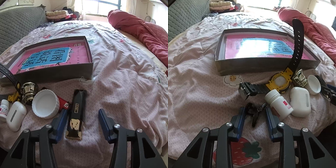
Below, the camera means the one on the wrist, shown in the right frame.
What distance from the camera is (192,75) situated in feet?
0.422

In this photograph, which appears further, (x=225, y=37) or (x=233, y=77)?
(x=225, y=37)

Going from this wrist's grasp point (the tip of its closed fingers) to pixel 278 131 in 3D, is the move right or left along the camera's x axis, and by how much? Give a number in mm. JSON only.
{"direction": "right", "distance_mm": 17}

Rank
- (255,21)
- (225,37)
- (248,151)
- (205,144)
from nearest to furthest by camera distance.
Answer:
1. (205,144)
2. (248,151)
3. (225,37)
4. (255,21)

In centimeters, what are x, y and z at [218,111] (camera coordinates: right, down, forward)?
(-5.1, 4.1, 10.6)

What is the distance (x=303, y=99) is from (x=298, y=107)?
0.020 m

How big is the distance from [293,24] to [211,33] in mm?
378

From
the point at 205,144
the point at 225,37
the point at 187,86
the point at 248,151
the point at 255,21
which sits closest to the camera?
the point at 205,144

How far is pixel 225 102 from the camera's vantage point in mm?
115

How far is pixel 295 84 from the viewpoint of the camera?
0.509 feet

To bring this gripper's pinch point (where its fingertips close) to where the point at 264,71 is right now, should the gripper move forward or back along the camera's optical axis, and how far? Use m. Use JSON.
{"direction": "forward", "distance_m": 0.042}

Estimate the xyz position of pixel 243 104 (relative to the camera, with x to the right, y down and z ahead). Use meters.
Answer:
(-0.013, 0.032, 0.120)

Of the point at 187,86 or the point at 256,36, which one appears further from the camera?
the point at 256,36

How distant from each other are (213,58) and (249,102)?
0.145 metres

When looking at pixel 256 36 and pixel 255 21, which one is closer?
pixel 256 36

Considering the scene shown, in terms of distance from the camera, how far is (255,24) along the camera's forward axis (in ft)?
1.425

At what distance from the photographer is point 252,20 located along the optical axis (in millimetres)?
493

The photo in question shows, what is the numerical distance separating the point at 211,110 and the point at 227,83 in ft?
0.182

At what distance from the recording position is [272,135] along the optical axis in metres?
0.057

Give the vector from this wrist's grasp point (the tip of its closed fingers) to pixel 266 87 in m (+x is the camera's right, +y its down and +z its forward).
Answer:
(0.019, -0.036, 0.011)

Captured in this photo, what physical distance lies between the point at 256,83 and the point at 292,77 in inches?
2.92

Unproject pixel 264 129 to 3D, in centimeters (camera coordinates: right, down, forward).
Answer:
(1.8, 6.7, 10.2)

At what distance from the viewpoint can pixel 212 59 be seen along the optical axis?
174 millimetres

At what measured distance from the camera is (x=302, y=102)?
4.61 inches

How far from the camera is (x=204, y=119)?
0.097 meters

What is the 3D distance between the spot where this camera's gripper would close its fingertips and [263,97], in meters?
0.023

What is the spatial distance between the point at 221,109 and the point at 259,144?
3.05 inches
